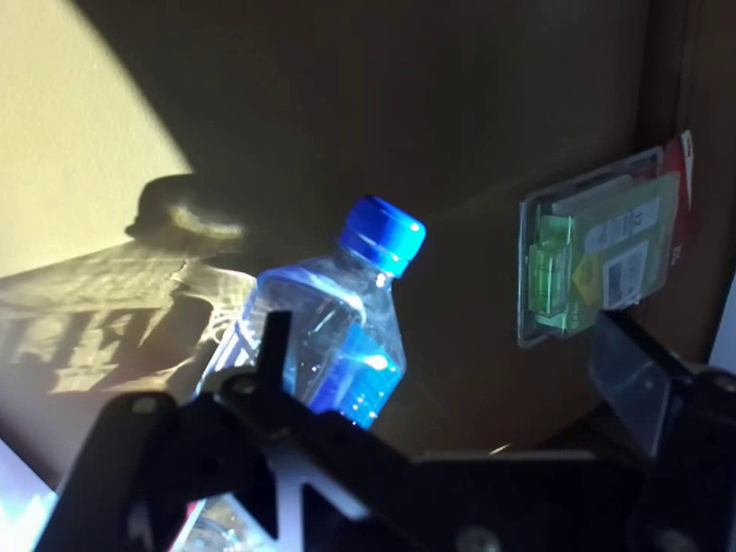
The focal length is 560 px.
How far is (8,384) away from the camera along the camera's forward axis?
22.5 cm

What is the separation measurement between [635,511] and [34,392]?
23.4 centimetres

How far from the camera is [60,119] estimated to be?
20.7 centimetres

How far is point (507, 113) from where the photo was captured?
0.299m

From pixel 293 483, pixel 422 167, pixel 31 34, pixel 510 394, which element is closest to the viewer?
pixel 293 483

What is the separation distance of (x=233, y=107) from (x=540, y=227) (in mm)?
174

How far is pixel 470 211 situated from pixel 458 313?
0.192 feet

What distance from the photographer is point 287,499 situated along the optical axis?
9.6 cm

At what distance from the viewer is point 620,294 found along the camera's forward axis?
34.8 cm

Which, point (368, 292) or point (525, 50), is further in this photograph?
point (525, 50)

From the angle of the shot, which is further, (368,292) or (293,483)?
(368,292)

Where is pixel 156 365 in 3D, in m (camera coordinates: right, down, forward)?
(-0.096, 0.040, 0.249)

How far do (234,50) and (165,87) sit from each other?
0.105 ft

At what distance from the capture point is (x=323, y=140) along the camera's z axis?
25.6cm

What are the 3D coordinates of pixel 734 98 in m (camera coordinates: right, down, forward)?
(0.238, -0.116, 0.379)

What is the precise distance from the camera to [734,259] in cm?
43.2

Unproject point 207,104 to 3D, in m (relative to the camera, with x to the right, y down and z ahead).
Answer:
(-0.066, -0.070, 0.228)

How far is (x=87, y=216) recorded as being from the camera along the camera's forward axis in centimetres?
22.1

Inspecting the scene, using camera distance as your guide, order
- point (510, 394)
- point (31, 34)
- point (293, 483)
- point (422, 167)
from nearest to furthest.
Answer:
point (293, 483) → point (31, 34) → point (422, 167) → point (510, 394)

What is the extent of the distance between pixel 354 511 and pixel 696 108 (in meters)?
0.387

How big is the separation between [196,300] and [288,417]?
0.163 meters

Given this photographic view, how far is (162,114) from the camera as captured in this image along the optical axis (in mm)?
222

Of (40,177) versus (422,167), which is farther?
(422,167)
